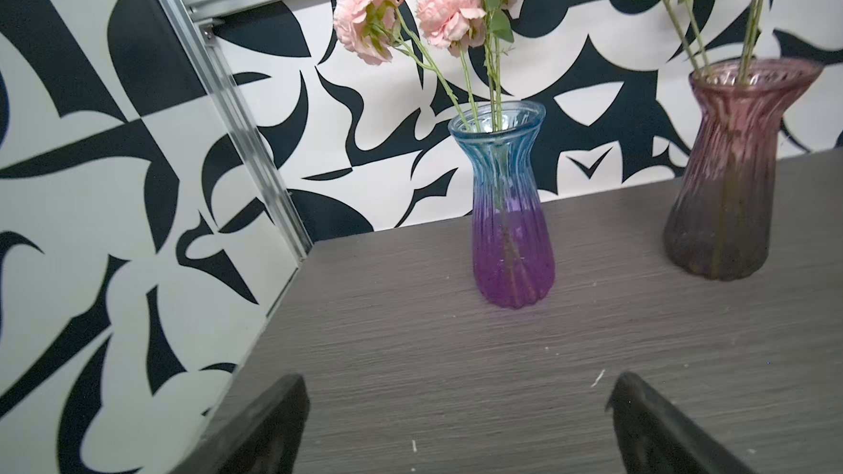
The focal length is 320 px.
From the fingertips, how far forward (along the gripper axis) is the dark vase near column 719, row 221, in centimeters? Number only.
24.8
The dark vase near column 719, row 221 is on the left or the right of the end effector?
right
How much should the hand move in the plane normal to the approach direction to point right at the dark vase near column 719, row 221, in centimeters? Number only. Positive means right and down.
(29.3, 8.0)
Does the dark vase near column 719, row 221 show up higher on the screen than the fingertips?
yes
